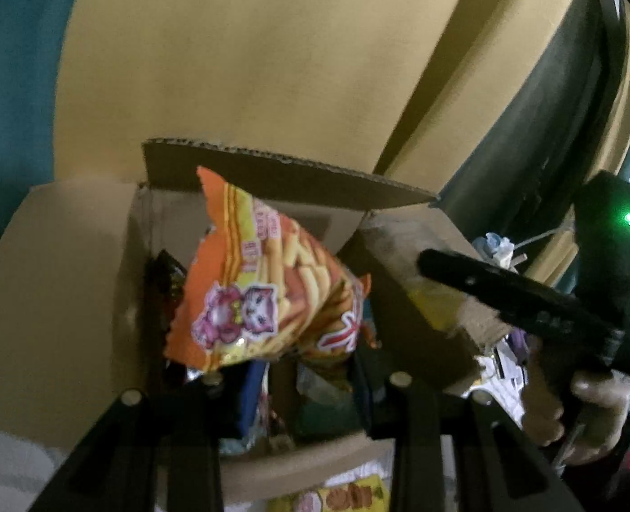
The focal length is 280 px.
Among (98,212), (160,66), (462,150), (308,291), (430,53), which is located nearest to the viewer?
(308,291)

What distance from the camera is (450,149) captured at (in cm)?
27.9

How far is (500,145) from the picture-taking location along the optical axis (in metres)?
0.66

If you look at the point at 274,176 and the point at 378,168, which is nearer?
the point at 274,176

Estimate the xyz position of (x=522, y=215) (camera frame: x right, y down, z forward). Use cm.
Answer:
(82.0, -16.2, 84.7)

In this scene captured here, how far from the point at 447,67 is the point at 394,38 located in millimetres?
75

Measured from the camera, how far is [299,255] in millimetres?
89

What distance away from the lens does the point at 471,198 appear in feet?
2.72

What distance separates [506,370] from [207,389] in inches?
20.80

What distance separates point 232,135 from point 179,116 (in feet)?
0.16

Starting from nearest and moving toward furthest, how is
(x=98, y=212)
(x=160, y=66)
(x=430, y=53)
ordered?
(x=160, y=66), (x=98, y=212), (x=430, y=53)

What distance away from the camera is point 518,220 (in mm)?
867

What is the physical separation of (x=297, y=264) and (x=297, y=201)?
208mm

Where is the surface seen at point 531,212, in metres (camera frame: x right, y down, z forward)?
(0.846, -0.171, 0.817)

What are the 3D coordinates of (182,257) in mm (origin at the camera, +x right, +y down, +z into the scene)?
(-146, 1, 279)

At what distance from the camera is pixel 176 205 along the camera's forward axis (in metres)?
0.24

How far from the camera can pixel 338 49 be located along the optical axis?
6.95 inches

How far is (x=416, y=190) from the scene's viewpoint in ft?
0.77

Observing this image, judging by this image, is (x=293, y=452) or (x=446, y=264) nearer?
(x=293, y=452)

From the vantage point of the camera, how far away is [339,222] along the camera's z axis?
1.114 feet

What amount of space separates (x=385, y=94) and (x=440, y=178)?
0.14m

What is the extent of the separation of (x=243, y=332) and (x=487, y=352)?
0.24 meters

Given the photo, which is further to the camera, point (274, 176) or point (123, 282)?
point (274, 176)
